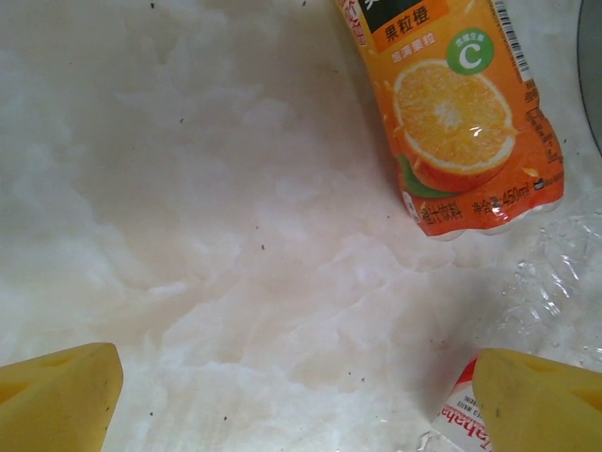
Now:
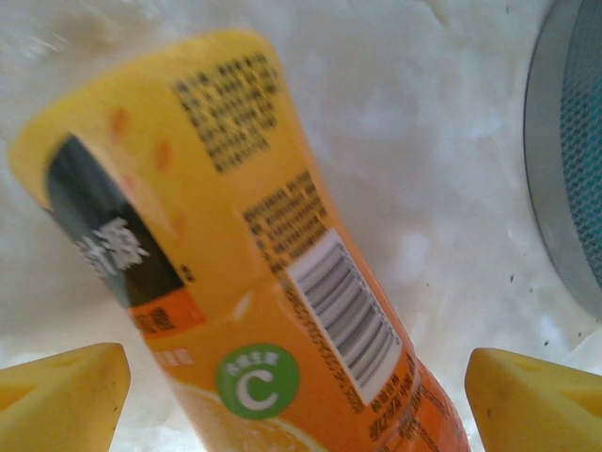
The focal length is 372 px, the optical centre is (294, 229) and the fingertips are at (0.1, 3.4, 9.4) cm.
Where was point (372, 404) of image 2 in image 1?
[525, 82]
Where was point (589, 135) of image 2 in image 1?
out of view
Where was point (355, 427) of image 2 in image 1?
[518, 89]
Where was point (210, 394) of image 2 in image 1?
[441, 61]
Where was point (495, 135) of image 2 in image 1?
[557, 35]
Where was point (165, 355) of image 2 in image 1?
[414, 43]
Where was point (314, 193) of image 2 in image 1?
out of view
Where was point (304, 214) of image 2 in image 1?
out of view
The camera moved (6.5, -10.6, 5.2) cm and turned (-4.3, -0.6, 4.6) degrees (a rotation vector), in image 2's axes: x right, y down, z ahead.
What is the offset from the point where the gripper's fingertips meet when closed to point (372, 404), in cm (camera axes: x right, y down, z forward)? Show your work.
Match in image 1: (525, 82)
Lens distortion: small
With the camera's turn undone = (525, 82) rotated by (4.3, 0.6, -4.6) degrees = (525, 28)
Parallax in y = 28 − 404 = -376 px
Pixels from centre = 28 − 229 = -201 px
Depth = (focal length × move down − pixels from centre × move ahead) / parallax = (372 × (-10.6) − (-201) × 5.2) / (-376) = (-3943.2 − (-1045.2)) / (-376) = -2898 / (-376) = 7.7 cm
Right of the camera = (x − centre x) × depth / focal length = (372 − 294) × 7.7 / 372 = 1.6 cm
Down from the camera = (y − centre y) × depth / focal length = (404 − 229) × 7.7 / 372 = 3.6 cm
Offset = (right, down, depth) − fingertips = (1.6, 3.6, 7.7) − (0.1, 3.4, 9.4) = (1.5, 0.2, -1.7) cm
Would closing now pinch that exact spot? yes
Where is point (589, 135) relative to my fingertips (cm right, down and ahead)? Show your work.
Match in image 1: out of view, so can't triangulate
Depth ≈ 14.0 cm
Right of the camera ≈ 11.3 cm
Down from the camera ≈ -3.6 cm
Offset = (right, down, depth) − fingertips = (11.3, -3.6, 14.0) − (0.1, 3.4, 9.4) = (11.2, -7.0, 4.6) cm
Would closing now pinch that exact spot? no
